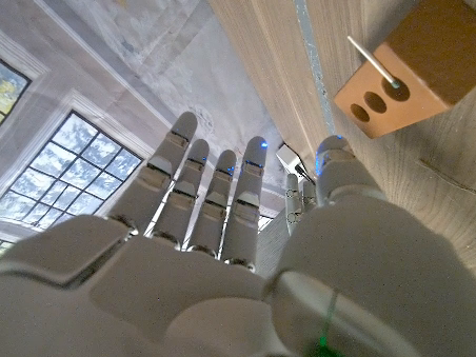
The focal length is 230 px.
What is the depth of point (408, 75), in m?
0.14
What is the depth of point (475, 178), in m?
0.22
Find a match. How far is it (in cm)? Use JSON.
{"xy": [374, 63], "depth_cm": 15.4}
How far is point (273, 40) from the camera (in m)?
0.34
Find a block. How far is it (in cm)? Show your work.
Position in the image: (421, 64)
Endpoints: (398, 25), (442, 111)
Size in the image = sqrt((442 - 398)^2 + (111 - 25)^2) = 97 px
Actual size ≈ 5.4 cm
Distance from the camera = focal length * actual size / size in the image = 230 * 5.4 / 97 = 12.8 cm
